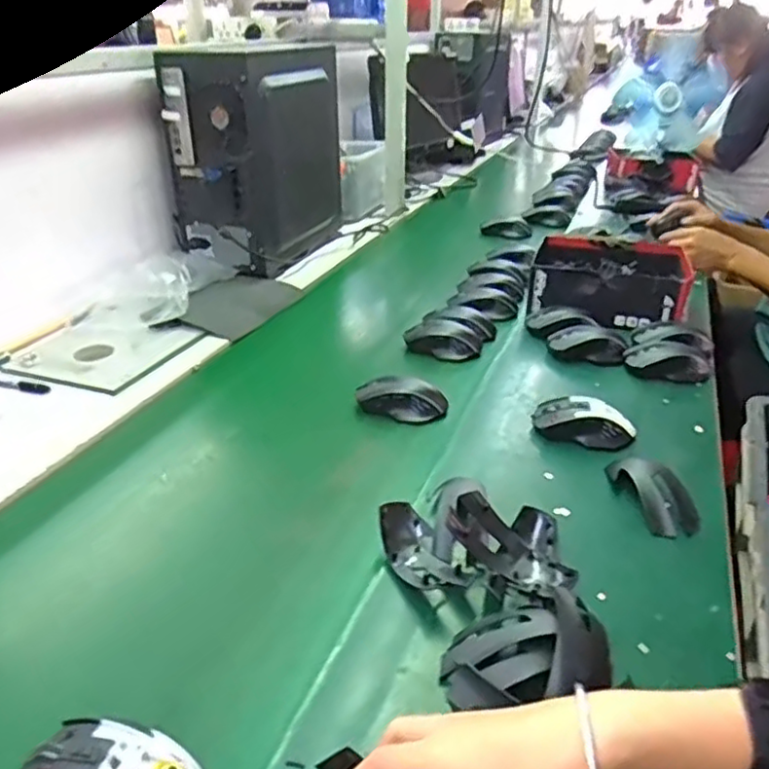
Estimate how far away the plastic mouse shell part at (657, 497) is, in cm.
69.0
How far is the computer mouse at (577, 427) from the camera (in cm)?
80.2
